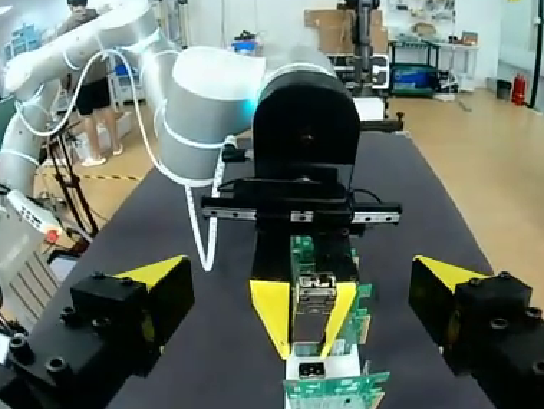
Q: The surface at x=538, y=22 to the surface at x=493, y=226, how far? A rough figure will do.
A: 3.5 m
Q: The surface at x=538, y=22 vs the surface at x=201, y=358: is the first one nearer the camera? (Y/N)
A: N
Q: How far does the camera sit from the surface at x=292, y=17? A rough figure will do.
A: 3.5 m
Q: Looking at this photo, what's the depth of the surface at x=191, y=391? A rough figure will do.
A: 0.3 m
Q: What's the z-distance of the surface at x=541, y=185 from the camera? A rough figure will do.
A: 1.6 m
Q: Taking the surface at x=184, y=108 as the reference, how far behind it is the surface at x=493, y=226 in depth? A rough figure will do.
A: 1.1 m
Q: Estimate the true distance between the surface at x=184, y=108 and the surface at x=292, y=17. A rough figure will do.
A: 4.0 m
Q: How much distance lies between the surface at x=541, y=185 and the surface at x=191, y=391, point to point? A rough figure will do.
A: 2.4 m
